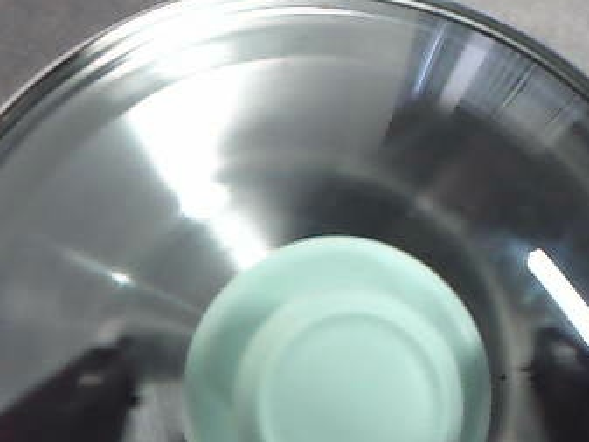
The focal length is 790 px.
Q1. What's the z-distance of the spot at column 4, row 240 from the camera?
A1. 5.9 inches

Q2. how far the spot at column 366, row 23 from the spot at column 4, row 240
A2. 3.2 inches

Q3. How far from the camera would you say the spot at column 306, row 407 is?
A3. 4.3 inches

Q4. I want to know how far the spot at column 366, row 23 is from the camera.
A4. 6.3 inches

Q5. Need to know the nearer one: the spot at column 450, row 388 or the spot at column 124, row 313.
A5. the spot at column 450, row 388

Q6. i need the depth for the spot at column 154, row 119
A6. 6.1 inches

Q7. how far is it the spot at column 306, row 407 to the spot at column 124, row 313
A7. 2.3 inches

